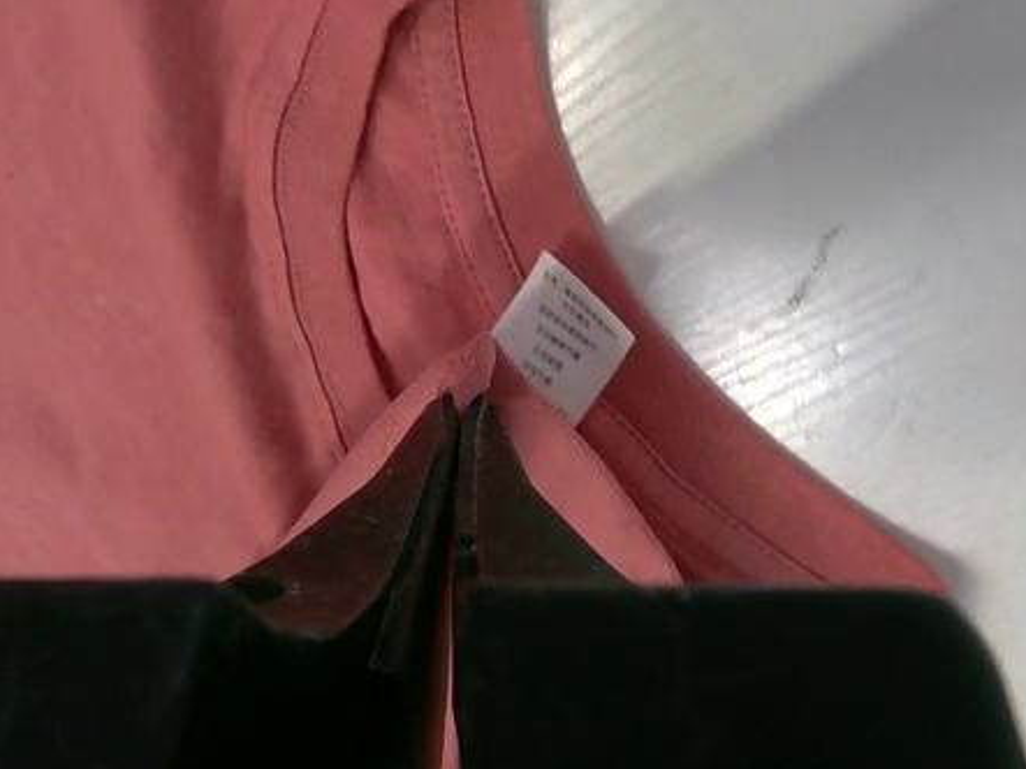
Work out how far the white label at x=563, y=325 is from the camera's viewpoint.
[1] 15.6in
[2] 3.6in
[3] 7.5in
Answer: [3]
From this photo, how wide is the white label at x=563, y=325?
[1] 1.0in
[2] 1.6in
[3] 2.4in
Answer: [1]
